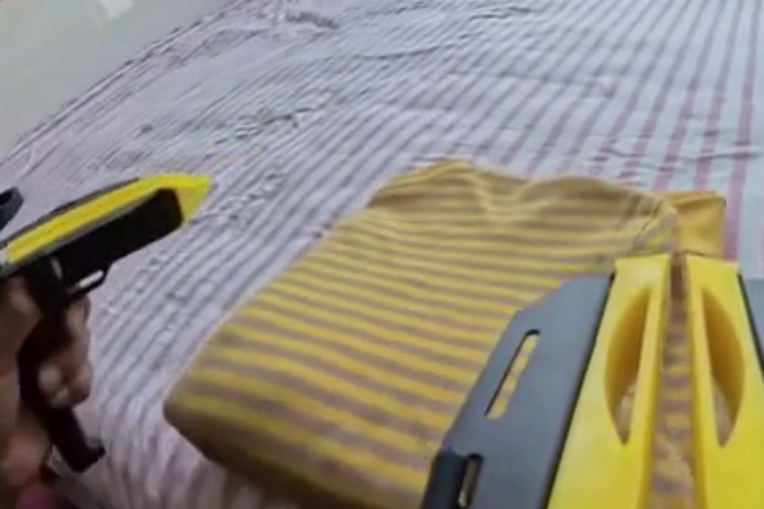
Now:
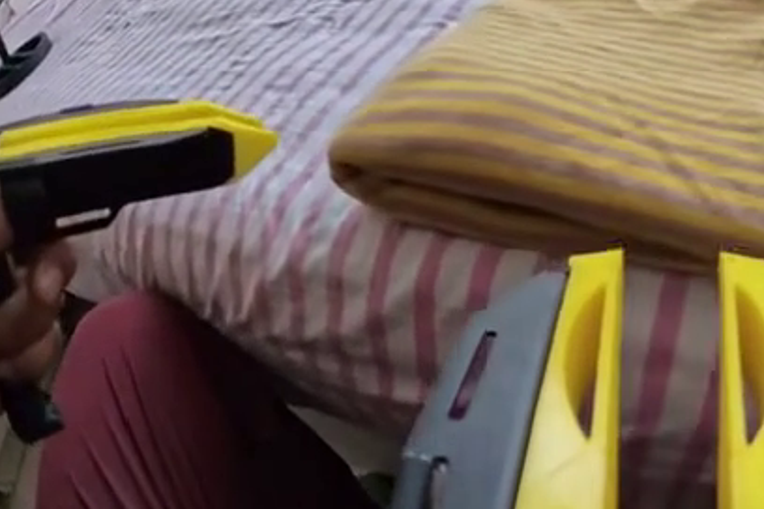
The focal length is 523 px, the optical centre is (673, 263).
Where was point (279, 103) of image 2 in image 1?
[173, 318]
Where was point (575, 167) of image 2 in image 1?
[331, 463]
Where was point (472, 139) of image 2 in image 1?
[251, 424]
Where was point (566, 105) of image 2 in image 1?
[335, 386]
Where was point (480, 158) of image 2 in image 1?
[258, 444]
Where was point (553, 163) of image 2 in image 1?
[312, 457]
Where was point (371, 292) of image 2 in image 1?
out of view
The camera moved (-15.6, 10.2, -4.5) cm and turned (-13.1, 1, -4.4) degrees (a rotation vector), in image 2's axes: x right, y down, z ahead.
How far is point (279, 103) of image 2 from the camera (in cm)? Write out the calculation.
Match in image 1: (173, 318)
Lens distortion: too large to triangulate
Estimated depth ≈ 49.6 cm
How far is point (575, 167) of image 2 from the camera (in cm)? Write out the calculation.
Match in image 1: (331, 463)
Lens distortion: too large to triangulate
Estimated depth ≈ 32.2 cm
